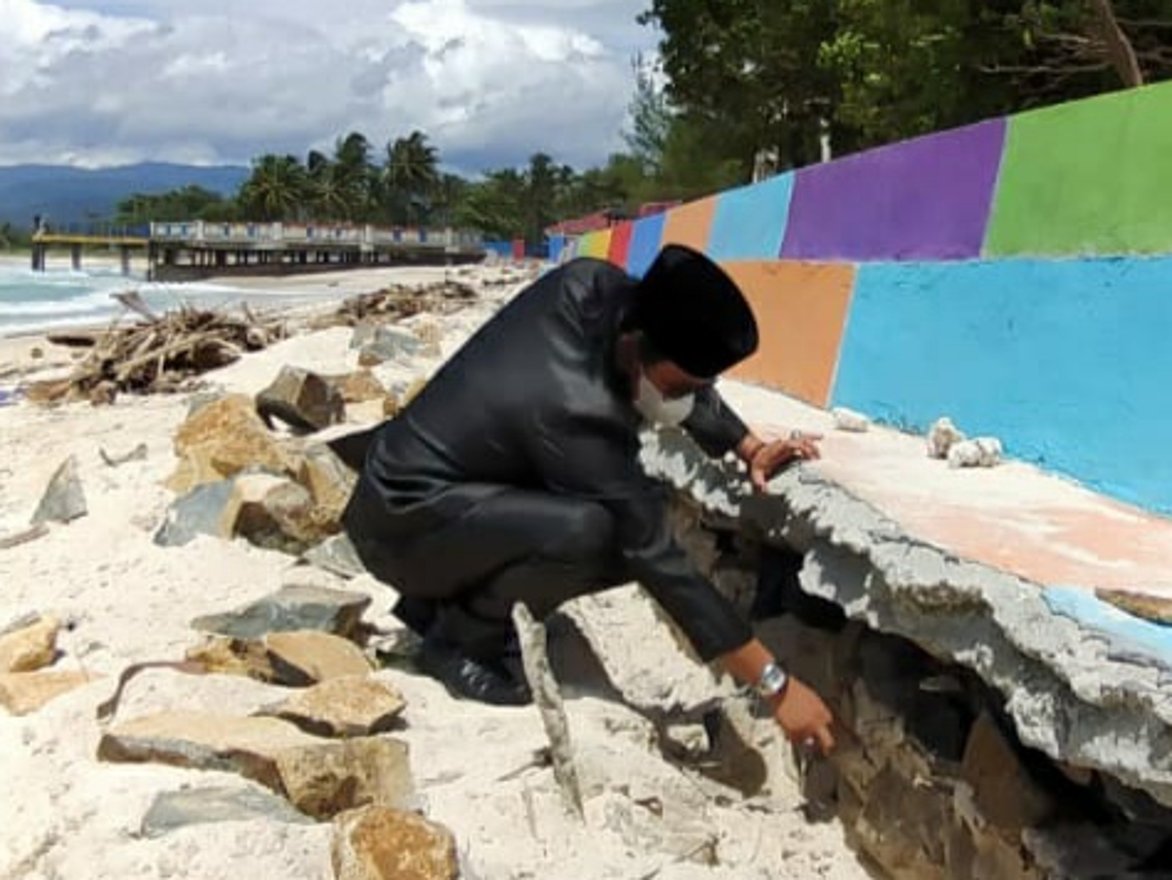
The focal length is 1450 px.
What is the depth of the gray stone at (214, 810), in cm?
272.7
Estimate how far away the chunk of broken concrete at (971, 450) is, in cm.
395.7
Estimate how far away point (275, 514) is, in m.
4.961
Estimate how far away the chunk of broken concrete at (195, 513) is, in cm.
509.6
